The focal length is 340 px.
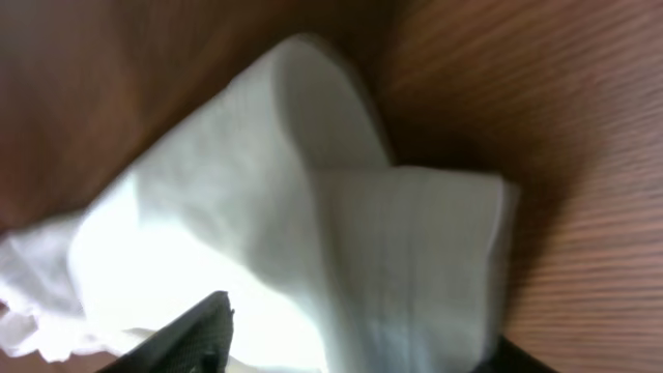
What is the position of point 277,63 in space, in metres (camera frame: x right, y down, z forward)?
(-0.012, -0.029, 0.081)

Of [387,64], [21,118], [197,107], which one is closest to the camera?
[387,64]

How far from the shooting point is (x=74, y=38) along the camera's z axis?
135 millimetres

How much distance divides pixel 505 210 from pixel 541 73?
29mm

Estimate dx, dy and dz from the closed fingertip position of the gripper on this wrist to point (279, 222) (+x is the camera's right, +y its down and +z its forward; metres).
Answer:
(-0.014, -0.024, 0.001)

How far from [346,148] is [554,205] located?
4.7 centimetres

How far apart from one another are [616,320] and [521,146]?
0.146ft

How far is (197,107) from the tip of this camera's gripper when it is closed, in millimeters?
78

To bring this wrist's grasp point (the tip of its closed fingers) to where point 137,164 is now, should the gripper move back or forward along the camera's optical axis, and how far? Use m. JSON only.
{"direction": "forward", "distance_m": 0.048}

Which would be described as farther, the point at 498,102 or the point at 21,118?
the point at 21,118

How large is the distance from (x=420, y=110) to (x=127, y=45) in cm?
10.7

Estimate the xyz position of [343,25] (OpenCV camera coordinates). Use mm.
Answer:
(3, -36, 76)

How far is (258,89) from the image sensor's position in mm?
84

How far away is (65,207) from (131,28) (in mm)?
177

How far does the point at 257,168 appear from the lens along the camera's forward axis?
3.69 inches

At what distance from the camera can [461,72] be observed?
6.7 centimetres

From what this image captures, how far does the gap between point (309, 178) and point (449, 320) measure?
47 mm

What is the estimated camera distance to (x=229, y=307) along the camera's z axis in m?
0.093

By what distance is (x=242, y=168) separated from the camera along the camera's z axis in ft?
0.321

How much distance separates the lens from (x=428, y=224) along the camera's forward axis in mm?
75

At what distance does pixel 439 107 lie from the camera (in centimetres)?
7.3

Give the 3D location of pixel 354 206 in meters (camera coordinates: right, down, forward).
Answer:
(0.006, 0.005, 0.082)

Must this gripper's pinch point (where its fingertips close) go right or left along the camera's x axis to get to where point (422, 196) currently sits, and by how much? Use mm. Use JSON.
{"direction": "right", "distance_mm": 21}

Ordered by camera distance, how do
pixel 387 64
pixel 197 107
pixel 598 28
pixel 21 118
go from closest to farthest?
pixel 598 28, pixel 387 64, pixel 197 107, pixel 21 118

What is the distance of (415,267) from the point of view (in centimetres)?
7.7

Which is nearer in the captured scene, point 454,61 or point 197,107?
point 454,61

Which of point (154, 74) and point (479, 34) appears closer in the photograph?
point (479, 34)
